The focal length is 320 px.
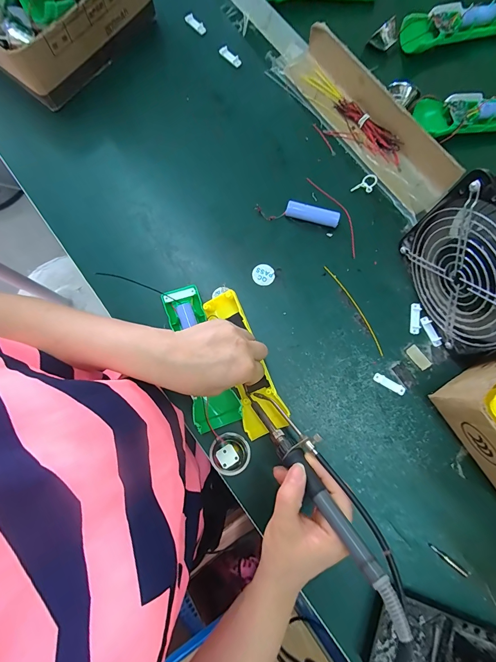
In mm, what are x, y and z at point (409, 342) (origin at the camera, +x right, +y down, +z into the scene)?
(193, 14, 380)

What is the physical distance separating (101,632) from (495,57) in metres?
0.819

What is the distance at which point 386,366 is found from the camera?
14.72 inches

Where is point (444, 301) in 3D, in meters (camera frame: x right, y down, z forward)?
(0.213, -0.032, 0.345)

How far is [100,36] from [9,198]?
1.122 meters

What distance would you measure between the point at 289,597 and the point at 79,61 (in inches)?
25.63

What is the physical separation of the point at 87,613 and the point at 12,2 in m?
0.610

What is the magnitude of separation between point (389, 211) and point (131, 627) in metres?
0.470

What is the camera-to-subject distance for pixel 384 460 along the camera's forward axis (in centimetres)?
35.5

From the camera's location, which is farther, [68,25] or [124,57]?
[124,57]

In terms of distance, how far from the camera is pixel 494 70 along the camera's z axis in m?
0.506

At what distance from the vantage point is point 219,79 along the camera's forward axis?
45.5cm

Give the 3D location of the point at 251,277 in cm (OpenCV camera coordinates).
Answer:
(0.4, -6.7, 39.6)

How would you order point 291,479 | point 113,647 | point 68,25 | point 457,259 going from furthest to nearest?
point 68,25 → point 457,259 → point 291,479 → point 113,647

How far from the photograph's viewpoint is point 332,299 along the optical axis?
0.390 meters

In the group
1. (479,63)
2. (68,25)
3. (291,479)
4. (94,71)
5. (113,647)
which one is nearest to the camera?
(113,647)

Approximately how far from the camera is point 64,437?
19.4 cm

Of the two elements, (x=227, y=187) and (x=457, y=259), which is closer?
(x=457, y=259)

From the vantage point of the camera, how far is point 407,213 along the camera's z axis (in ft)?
1.353

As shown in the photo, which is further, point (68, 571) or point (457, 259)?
point (457, 259)

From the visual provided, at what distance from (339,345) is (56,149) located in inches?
19.61

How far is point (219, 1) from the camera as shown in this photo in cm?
48.0

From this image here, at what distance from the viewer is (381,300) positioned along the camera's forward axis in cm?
39.0
